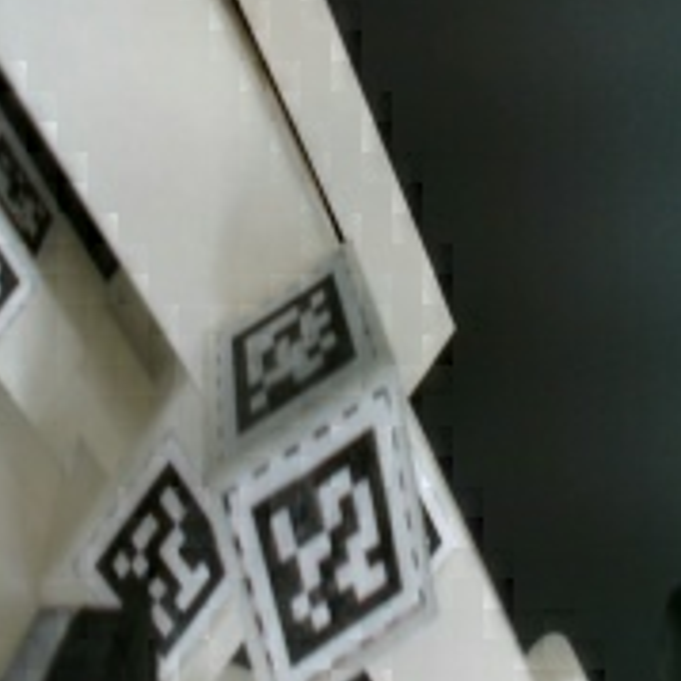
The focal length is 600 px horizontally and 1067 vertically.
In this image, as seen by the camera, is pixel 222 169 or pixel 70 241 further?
pixel 70 241

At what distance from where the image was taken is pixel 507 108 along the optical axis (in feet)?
0.76

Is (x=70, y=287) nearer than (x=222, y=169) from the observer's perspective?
No

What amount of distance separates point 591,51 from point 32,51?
0.20 m

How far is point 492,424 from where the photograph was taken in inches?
10.32

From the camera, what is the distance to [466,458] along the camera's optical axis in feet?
0.86

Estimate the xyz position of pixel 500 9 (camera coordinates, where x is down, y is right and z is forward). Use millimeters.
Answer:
(-70, 60, 222)

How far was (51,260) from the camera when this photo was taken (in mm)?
189

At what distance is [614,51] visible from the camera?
0.23 meters

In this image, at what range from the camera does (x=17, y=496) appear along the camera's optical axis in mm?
133

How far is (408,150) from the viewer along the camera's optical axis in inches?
8.91

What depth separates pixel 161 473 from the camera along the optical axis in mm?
127

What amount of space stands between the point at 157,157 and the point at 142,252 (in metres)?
0.01

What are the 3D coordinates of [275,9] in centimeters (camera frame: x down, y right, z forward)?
(-5.5, -1.9, 17.8)

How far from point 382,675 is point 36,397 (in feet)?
0.38

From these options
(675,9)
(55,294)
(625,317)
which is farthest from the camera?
(625,317)

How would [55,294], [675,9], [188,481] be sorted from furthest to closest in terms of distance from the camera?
[675,9] → [55,294] → [188,481]

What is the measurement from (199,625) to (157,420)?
0.03 metres

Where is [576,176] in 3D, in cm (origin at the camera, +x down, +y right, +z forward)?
(-3.8, 9.7, 24.4)

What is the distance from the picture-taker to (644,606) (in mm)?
307

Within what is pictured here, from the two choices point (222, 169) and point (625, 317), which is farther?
point (625, 317)

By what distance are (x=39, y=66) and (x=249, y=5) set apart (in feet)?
0.27

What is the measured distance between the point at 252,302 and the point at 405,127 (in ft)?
0.39
